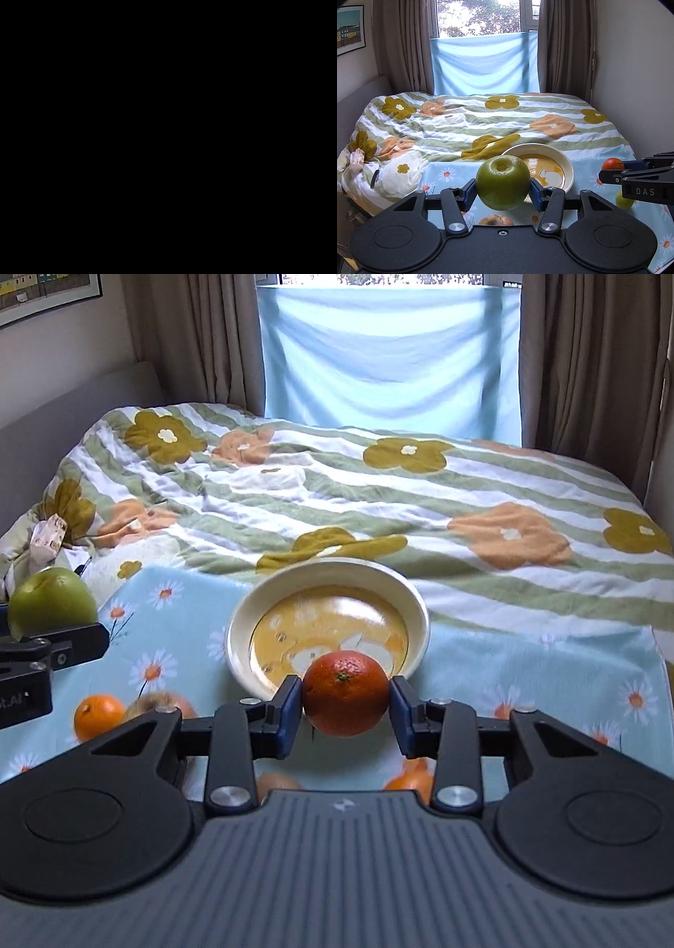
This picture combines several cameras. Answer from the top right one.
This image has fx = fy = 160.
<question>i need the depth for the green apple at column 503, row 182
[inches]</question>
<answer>4.7 in</answer>
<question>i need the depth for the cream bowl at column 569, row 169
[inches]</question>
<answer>15.0 in</answer>
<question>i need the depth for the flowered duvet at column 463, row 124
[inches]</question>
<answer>38.9 in</answer>
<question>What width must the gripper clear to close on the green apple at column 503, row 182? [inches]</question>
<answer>1.8 in</answer>
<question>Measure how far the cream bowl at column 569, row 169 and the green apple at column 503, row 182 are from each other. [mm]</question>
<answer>316 mm</answer>
